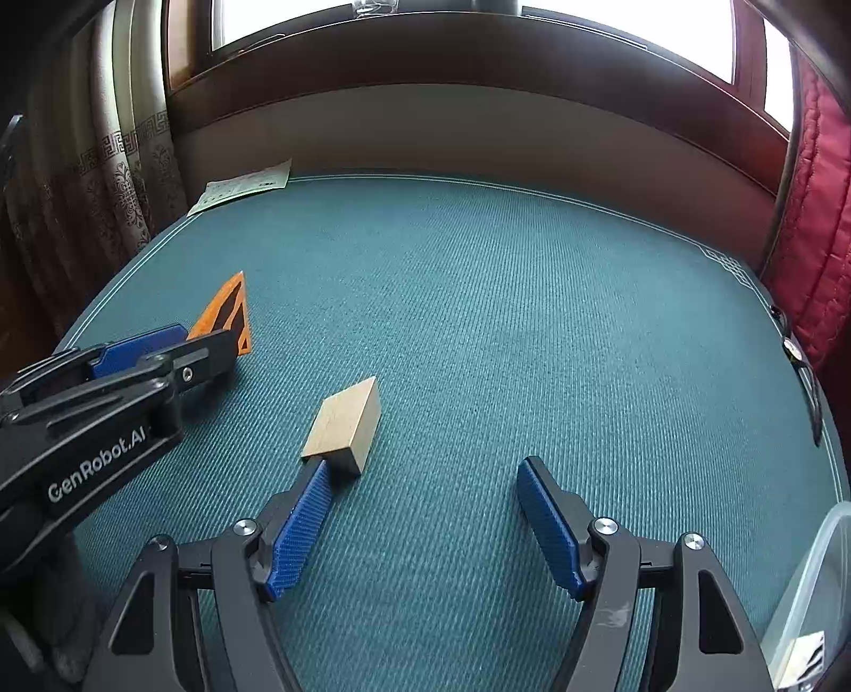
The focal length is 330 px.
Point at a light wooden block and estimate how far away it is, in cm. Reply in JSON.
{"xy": [346, 421], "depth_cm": 11.5}
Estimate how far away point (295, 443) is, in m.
0.13
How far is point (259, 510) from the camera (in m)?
0.11
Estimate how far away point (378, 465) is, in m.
0.13
